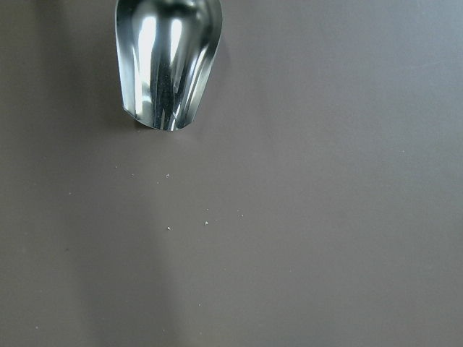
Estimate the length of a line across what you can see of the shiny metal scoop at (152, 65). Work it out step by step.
Physical span ~ 8.6 cm
Endpoints: (119, 65), (211, 65)
Span in pixels = 211 - 119 = 92 px
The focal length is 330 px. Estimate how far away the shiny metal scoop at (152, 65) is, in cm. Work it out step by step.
Depth = focal length * physical span / span in pixels = 330 * 8.6 / 92 = 30.8 cm
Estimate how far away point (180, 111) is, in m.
0.328
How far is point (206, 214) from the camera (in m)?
0.350
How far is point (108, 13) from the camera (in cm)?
33.6
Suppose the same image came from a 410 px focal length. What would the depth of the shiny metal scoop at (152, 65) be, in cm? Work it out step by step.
Depth = focal length * physical span / span in pixels = 410 * 8.6 / 92 = 38.3 cm
